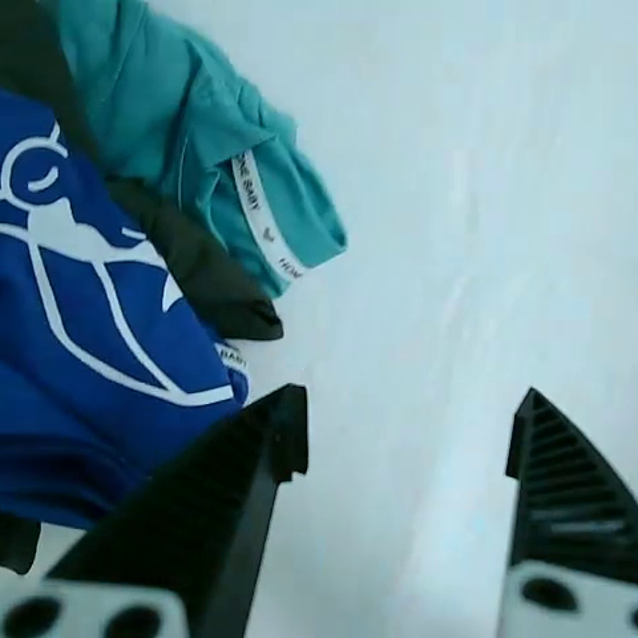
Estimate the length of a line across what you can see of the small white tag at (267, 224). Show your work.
Physical size ≈ 5.0 cm
Edges: (235, 157), (293, 279)
Size in pixels = √((293 - 235)² + (279 - 157)²) = 135 px
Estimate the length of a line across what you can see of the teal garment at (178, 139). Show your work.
Physical size ≈ 5.4 cm
Edges: (141, 178), (240, 76)
Size in pixels = √((240 - 141)² + (178 - 76)²) = 142 px
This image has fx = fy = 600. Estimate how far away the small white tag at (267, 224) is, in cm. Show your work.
Depth = focal length × physical size / size in pixels = 600 × 5.0 / 135 = 22.2 cm
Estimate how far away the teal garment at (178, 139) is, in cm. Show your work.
Depth = focal length × physical size / size in pixels = 600 × 5.4 / 142 = 22.8 cm
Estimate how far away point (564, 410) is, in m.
0.248
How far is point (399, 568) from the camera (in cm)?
26.4
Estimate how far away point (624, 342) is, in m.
0.242
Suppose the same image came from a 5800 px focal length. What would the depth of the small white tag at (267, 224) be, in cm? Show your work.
Depth = focal length × physical size / size in pixels = 5800 × 5.0 / 135 = 214.8 cm
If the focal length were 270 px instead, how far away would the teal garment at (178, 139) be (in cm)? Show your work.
Depth = focal length × physical size / size in pixels = 270 × 5.4 / 142 = 10.3 cm
